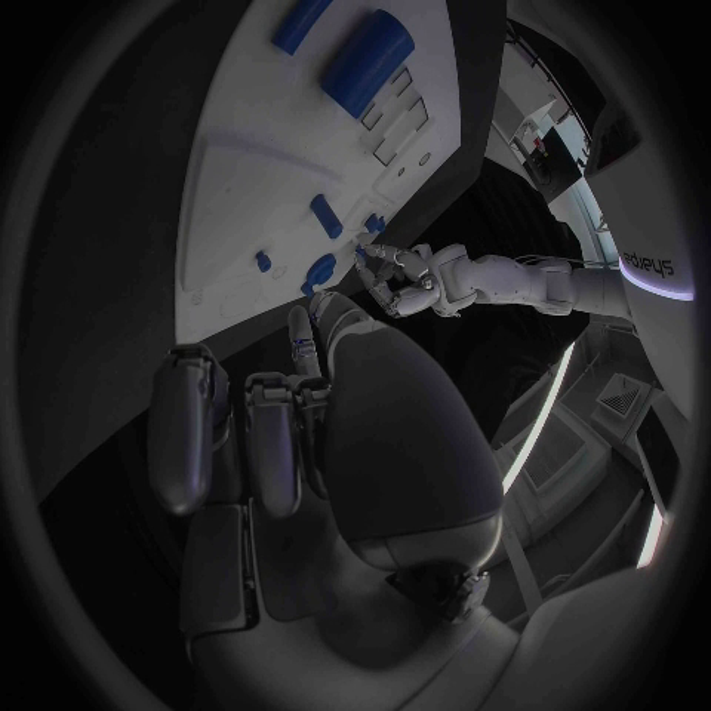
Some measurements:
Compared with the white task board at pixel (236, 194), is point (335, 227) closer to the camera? nope
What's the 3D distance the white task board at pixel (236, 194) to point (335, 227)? 9.0 centimeters
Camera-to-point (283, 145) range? 10.9 centimeters
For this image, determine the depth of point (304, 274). 31.0 centimeters
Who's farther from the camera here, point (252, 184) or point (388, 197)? point (388, 197)
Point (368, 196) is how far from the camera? 24.2 centimeters
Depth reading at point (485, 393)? 100.8 centimeters
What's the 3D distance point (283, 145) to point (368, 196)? 16.1 centimeters
